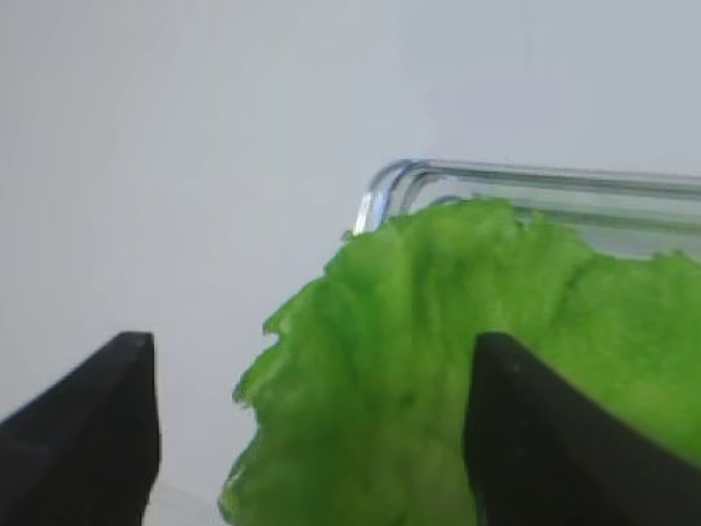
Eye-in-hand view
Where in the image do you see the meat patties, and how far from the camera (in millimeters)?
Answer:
I can't spot any meat patties.
Please tell me the depth of the leaf at x=418, y=367 as seen from the camera. I need it in millimeters. Use a full sentence.
Answer:
The leaf at x=418, y=367 appears at a camera distance of 161 mm.
Camera distance of the spot at pixel x=506, y=277? I need it in millimeters. Use a full sentence.
Answer:
From where the picture was taken, the spot at pixel x=506, y=277 is about 174 mm away.
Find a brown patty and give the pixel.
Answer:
There isn't a brown patty in this view.
Would the spot at pixel x=40, y=213 be more than 900 mm from the camera in this shot?
Answer:
no
